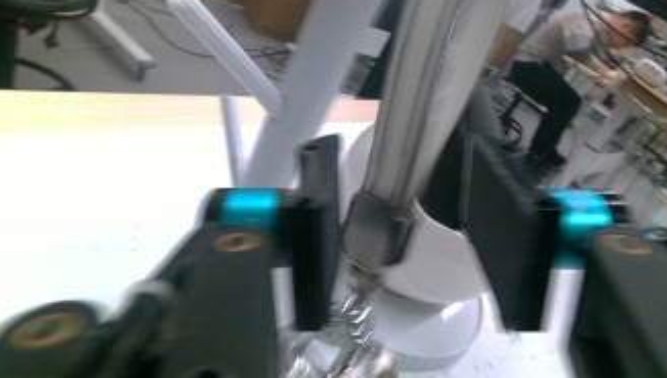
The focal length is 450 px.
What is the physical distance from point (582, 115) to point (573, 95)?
0.437 ft

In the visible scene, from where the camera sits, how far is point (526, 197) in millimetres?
82

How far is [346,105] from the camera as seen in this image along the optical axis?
575 mm

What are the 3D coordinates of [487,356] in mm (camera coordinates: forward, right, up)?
(314, 111, -120)

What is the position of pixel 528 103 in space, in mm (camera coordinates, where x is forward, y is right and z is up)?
(2873, 1315, 578)

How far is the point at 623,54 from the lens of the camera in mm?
2398

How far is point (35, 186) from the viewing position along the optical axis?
0.837 ft

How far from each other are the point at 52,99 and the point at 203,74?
1622 millimetres

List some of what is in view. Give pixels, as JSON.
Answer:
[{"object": "key fob", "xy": [383, 225]}, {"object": "strap", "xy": [438, 58]}]

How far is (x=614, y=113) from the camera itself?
2.30 meters

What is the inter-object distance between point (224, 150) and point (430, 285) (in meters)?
0.20

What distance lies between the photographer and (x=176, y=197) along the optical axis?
0.30m

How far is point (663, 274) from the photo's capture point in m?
0.06

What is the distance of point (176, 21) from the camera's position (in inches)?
84.08

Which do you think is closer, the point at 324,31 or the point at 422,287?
the point at 324,31

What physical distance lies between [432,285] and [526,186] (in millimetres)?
184

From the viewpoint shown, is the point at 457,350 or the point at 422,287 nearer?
the point at 422,287

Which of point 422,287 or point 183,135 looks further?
point 183,135
